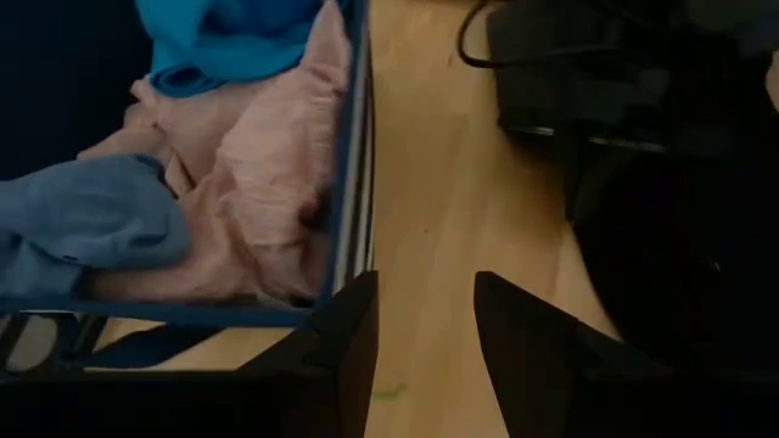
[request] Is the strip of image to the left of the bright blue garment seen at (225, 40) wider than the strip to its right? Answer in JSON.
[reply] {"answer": "no"}
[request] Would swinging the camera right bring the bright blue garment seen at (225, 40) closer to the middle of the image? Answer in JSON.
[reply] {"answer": "no"}
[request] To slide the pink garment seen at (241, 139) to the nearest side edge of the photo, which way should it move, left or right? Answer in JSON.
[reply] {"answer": "left"}
